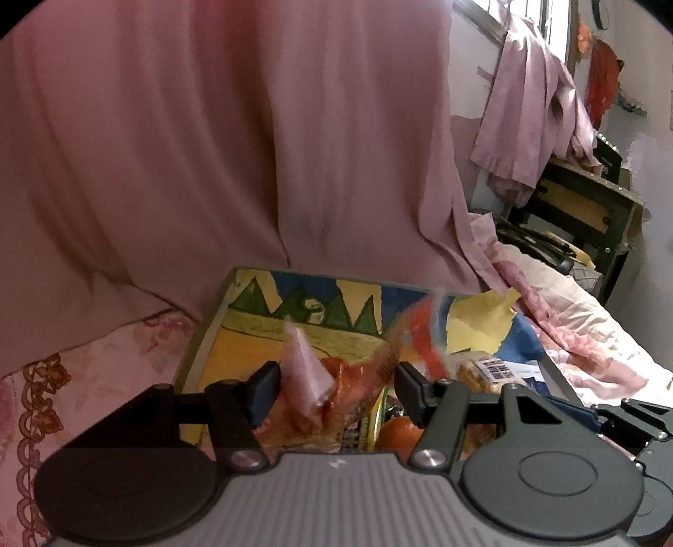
closer one? the pink curtain @ (x=210, y=147) / point (x=372, y=102)
Tell me briefly. The pink curtain @ (x=210, y=147).
Checking: how far is point (x=324, y=62) from my camera right now? Round it. Tell me briefly. Approximately 32cm.
What's the camera's distance to point (x=323, y=279)? Round it. Tell me briefly. Depth: 36cm.
Tell me which of point (x=218, y=221) and point (x=521, y=256) is more distant from the lens. Tell me briefly. It's point (x=521, y=256).
Is the distance from the camera to point (x=583, y=140) smaller than the distance from the camera to point (x=218, y=354)? Write 1 for yes and 0 for no. 0
